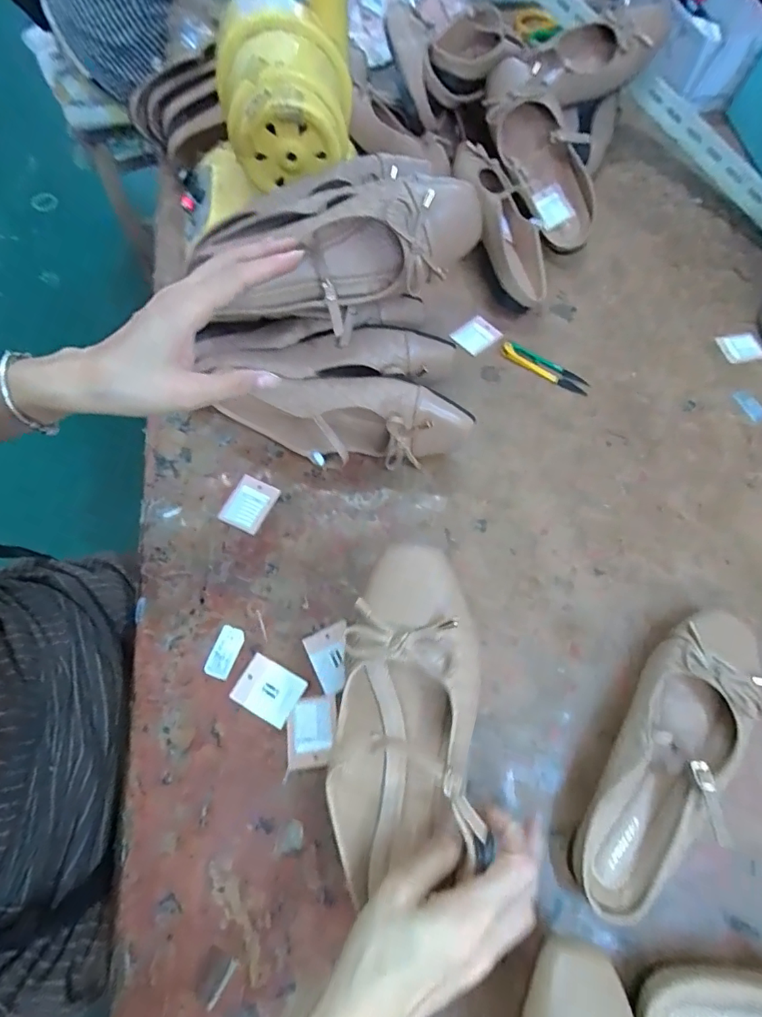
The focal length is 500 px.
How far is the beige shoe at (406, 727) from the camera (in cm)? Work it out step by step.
Opposite edges: (394, 545), (408, 861)
Real span across the line of sight ≈ 20.0 cm
Span in pixels = √((408 - 394)² + (861 - 545)²) = 316 px
Distance from the camera = focal length · real span / span in pixels = 500 · 20.0 / 316 = 31.6 cm
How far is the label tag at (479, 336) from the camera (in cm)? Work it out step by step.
Opposite edges: (458, 347), (490, 323)
Real span across the line of sight ≈ 4.6 cm
Span in pixels = √((490 - 458)² + (347 - 323)²) = 40 px
Distance from the camera = focal length · real span / span in pixels = 500 · 4.6 / 40 = 57.5 cm
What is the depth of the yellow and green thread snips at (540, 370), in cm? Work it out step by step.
Opposite edges: (500, 346), (586, 391)
Real span across the line of sight ≈ 10.6 cm
Span in pixels = √((586 - 500)² + (391 - 346)²) = 97 px
Distance from the camera = focal length · real span / span in pixels = 500 · 10.6 / 97 = 54.6 cm
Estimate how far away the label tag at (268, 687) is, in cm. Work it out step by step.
Opposite edges: (241, 675), (294, 707)
Real span across the line of sight ≈ 5.0 cm
Span in pixels = √((294 - 241)² + (707 - 675)²) = 62 px
Distance from the camera = focal length · real span / span in pixels = 500 · 5.0 / 62 = 40.3 cm
